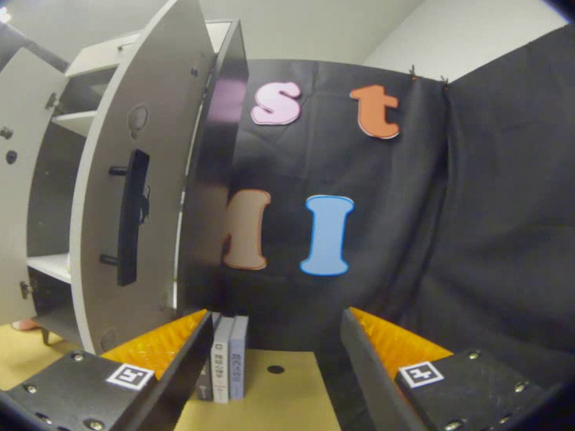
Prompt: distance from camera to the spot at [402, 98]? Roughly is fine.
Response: 85 centimetres

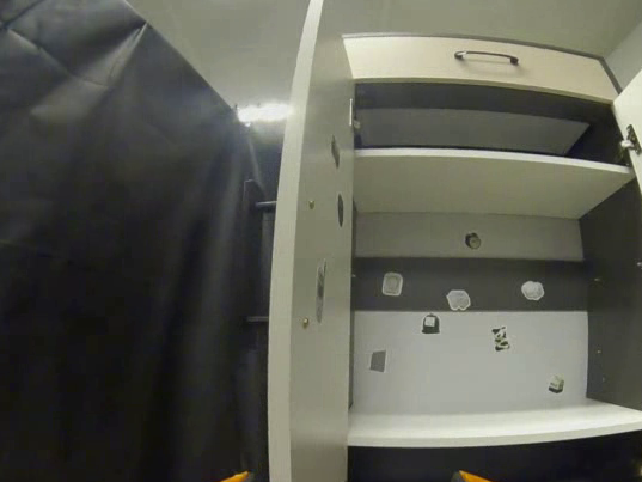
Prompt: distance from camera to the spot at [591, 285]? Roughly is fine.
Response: 62 centimetres

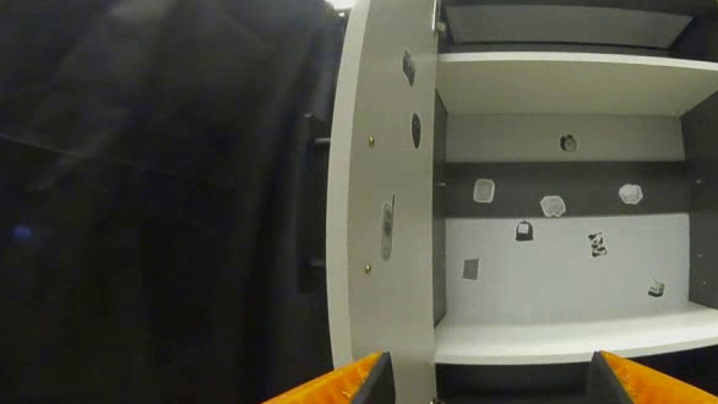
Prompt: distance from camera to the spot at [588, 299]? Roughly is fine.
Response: 61 centimetres

